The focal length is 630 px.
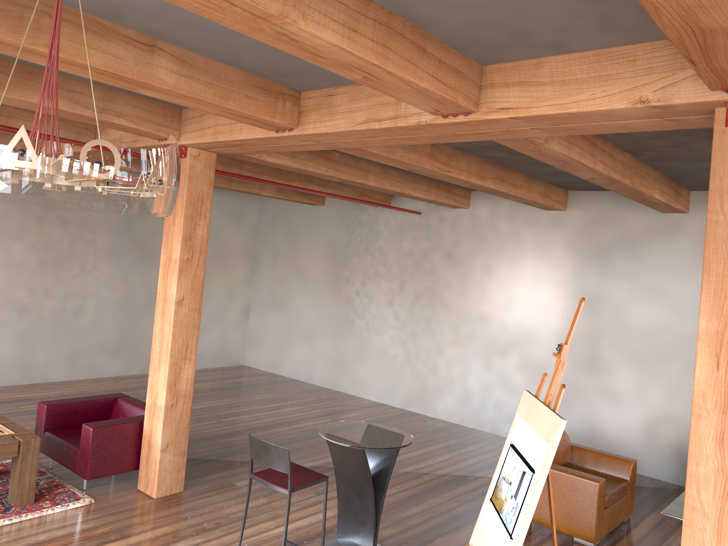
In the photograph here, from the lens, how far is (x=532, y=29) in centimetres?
298

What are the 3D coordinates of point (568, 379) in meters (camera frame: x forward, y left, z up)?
(8.12, -2.63, -1.75)

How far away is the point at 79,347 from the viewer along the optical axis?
9.66 m

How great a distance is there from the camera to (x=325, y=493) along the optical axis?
435cm

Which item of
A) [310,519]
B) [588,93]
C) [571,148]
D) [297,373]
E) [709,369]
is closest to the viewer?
[709,369]

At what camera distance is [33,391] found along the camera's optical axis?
8722 millimetres

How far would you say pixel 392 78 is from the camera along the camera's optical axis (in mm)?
3065

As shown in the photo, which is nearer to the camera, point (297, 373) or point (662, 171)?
point (662, 171)

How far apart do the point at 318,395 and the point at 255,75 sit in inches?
272

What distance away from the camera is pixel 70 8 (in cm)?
324

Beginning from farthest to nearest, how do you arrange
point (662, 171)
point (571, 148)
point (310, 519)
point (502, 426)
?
1. point (502, 426)
2. point (662, 171)
3. point (310, 519)
4. point (571, 148)

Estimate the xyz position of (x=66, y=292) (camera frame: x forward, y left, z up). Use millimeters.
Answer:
(9456, 4467, -731)

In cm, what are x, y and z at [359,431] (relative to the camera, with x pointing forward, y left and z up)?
(485, 4, -144)

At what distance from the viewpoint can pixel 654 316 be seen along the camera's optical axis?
7515 mm

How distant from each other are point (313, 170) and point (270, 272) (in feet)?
18.0

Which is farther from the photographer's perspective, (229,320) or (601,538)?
(229,320)

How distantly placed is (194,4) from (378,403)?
837 cm

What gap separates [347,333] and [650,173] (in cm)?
582

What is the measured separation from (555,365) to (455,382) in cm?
594

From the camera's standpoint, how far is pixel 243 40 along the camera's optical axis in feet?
11.6

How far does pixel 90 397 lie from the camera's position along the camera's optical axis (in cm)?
635

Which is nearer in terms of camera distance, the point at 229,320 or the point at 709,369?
the point at 709,369

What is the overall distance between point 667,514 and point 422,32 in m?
3.96
